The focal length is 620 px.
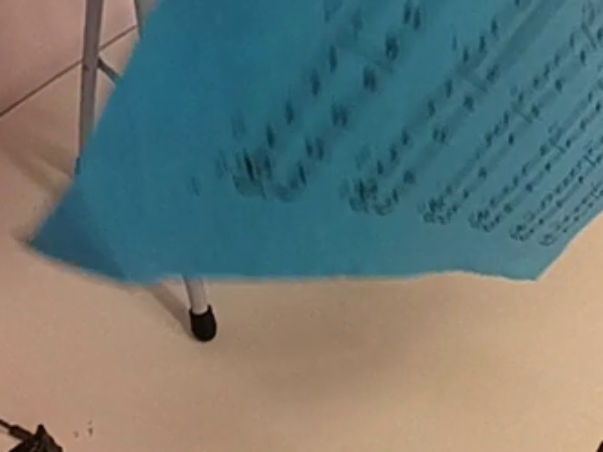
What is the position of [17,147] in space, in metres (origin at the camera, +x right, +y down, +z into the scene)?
(-0.310, -0.079, 0.622)

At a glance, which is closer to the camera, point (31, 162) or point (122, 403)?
point (122, 403)

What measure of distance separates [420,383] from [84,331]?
267 mm

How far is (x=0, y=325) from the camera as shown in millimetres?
481

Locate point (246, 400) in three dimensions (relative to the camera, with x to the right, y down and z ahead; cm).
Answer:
(-4.1, 12.7, 44.0)

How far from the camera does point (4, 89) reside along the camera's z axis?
670 mm

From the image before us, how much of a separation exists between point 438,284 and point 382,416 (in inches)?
5.00

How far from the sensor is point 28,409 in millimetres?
433

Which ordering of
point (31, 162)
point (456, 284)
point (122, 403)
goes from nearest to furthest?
point (122, 403) → point (456, 284) → point (31, 162)

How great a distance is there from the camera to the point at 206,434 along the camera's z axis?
0.422m

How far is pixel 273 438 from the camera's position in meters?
0.420

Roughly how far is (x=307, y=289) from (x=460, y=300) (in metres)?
0.124

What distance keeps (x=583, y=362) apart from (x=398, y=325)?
15.1cm

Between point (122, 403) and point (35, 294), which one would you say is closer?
point (122, 403)

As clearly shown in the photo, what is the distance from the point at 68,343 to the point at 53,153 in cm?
23.6

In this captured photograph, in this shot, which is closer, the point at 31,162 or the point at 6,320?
the point at 6,320

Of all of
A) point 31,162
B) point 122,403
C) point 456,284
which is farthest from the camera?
point 31,162

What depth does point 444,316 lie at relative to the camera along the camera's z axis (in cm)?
48.0

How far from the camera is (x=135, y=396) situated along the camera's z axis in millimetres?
441

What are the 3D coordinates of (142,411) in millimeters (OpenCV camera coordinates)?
(-117, 137, 434)

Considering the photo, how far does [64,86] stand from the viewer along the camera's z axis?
2.262 ft

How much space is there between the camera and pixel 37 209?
22.26 inches

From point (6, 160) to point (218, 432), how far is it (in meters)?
0.382
